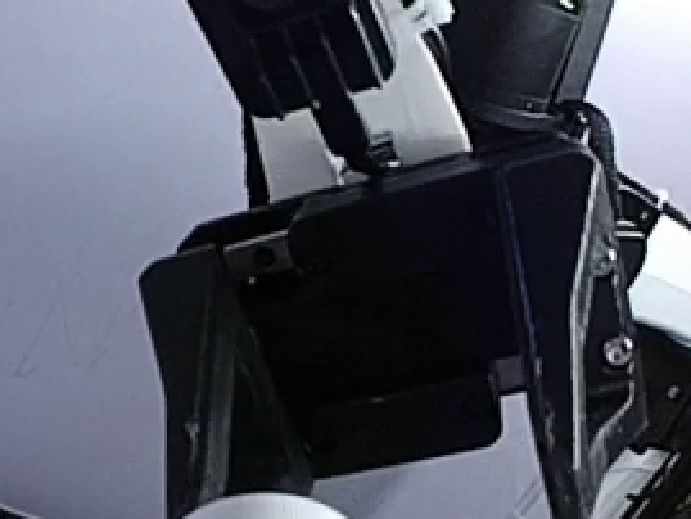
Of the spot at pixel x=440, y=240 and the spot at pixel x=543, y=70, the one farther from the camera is the spot at pixel x=543, y=70.
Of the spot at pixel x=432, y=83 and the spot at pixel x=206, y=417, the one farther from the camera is the spot at pixel x=432, y=83.
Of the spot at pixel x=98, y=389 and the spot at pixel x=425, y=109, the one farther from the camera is the spot at pixel x=98, y=389.
